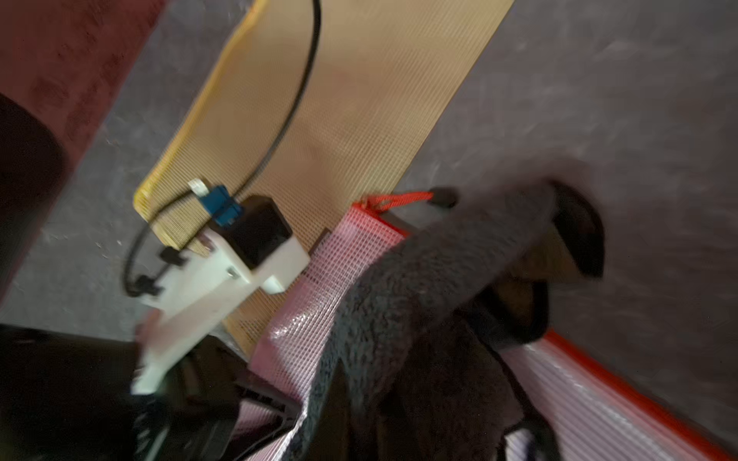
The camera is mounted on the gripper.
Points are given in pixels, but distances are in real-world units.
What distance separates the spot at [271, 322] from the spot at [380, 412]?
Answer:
Roughly 16.2 cm in a straight line.
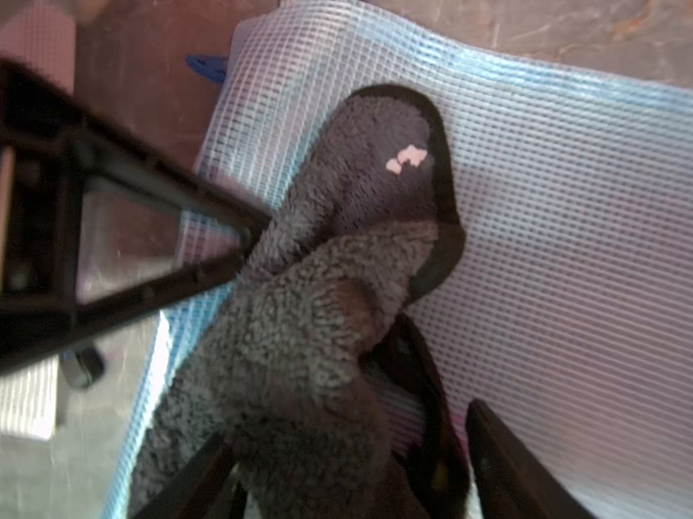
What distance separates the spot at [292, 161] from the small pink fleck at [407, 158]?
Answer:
Roughly 4.7 cm in a straight line.
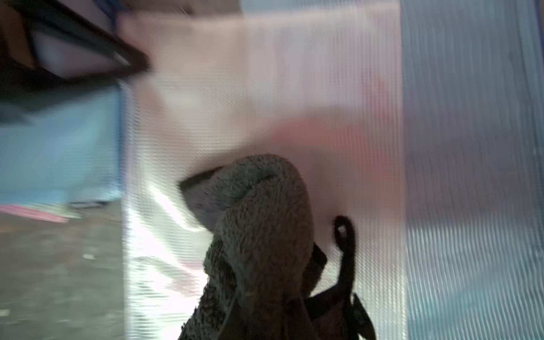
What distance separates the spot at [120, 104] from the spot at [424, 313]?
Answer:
Roughly 31.8 cm in a straight line.
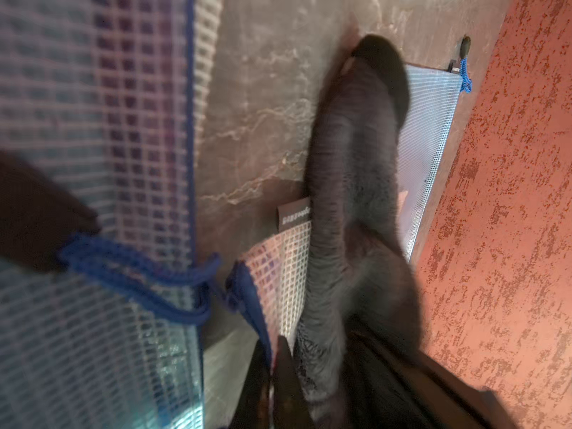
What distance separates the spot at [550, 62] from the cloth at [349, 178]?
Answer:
Roughly 63.5 cm in a straight line.
